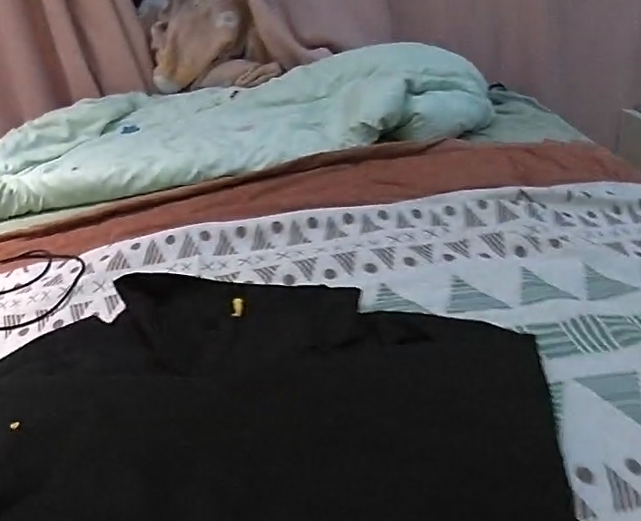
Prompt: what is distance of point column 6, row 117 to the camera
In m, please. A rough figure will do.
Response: ~1.44 meters

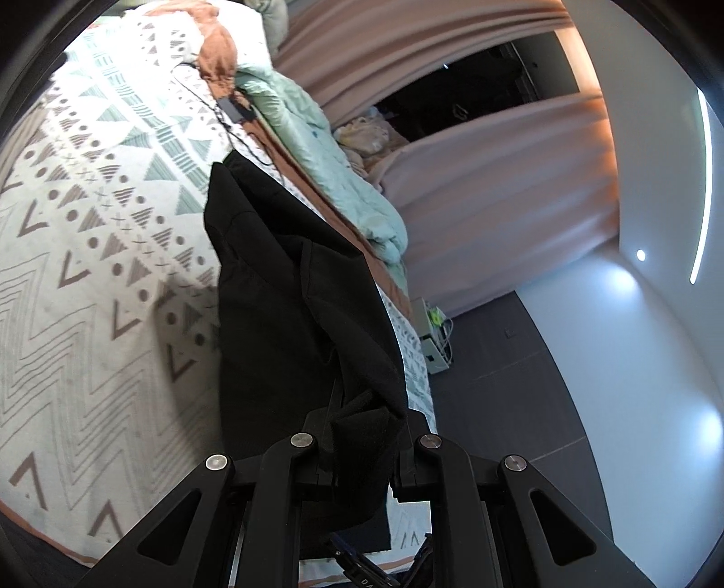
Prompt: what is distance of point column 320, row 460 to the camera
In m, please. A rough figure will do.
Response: ~0.07 meters

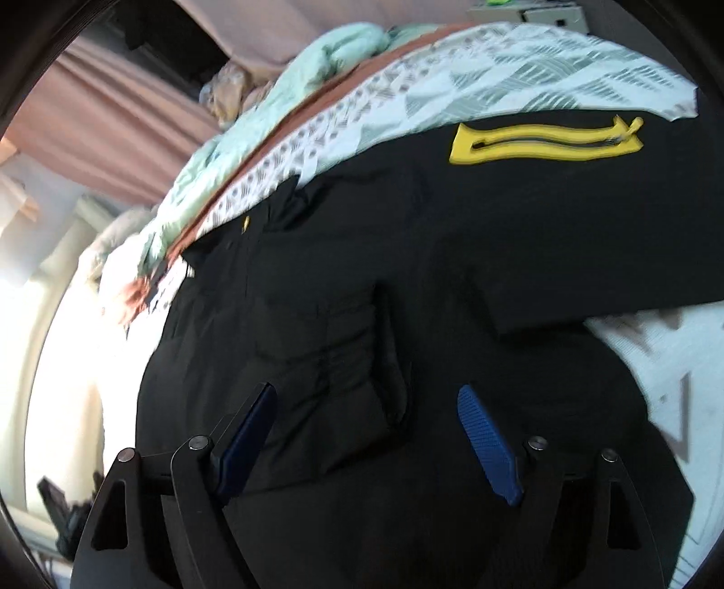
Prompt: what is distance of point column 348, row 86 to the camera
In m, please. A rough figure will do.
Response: ~0.50 meters

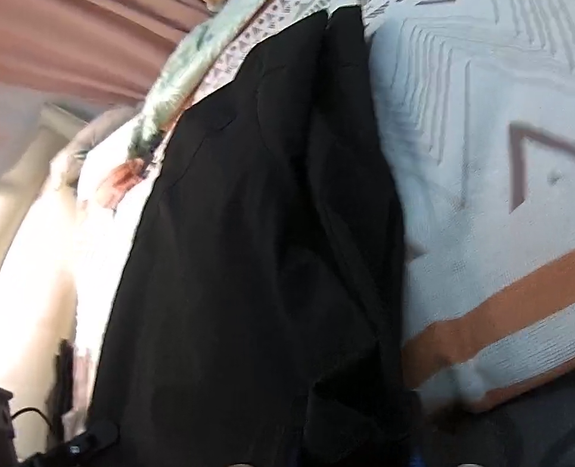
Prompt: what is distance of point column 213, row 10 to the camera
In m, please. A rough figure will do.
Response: ~1.43 meters

